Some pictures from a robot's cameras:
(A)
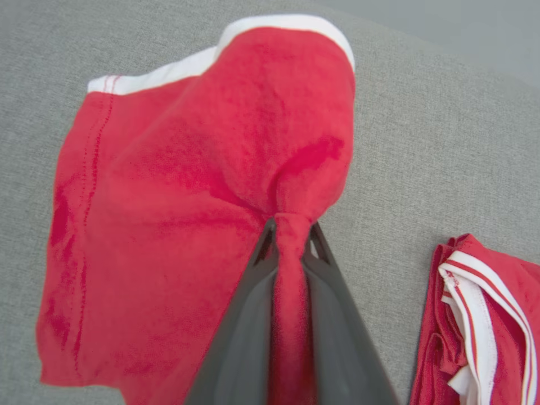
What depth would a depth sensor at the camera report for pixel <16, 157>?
about 7 inches
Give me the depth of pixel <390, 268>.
about 8 inches
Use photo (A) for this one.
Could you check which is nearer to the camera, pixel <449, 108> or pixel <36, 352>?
pixel <36, 352>
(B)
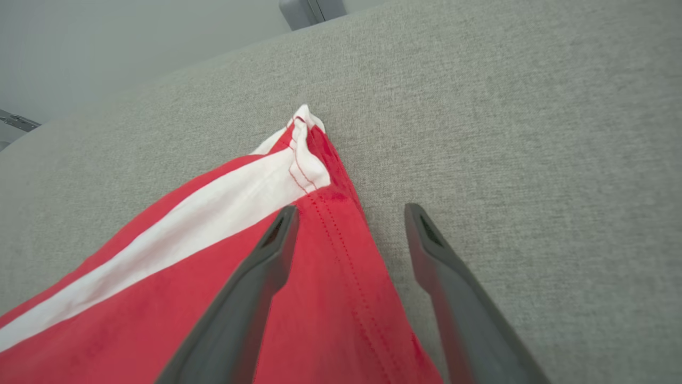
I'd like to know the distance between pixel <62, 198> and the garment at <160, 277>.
about 7 inches
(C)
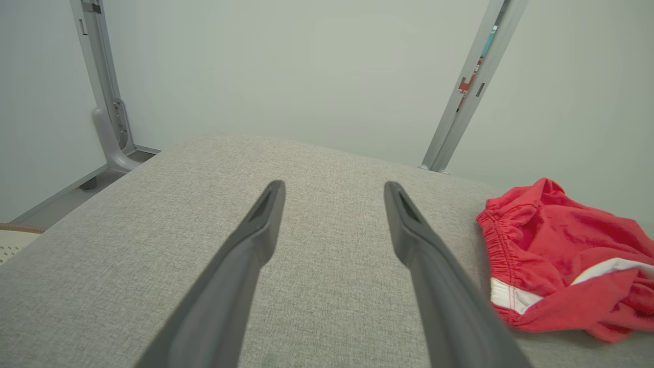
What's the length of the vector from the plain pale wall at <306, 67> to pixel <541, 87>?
about 24 inches
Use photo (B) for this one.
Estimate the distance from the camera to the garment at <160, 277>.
about 6 inches
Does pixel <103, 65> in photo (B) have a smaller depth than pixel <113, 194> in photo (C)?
no
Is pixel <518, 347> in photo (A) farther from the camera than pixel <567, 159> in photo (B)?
yes
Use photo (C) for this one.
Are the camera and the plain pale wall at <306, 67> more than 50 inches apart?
no
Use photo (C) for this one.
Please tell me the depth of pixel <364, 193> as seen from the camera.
about 13 inches
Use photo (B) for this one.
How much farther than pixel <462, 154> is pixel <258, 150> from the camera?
about 1 inch
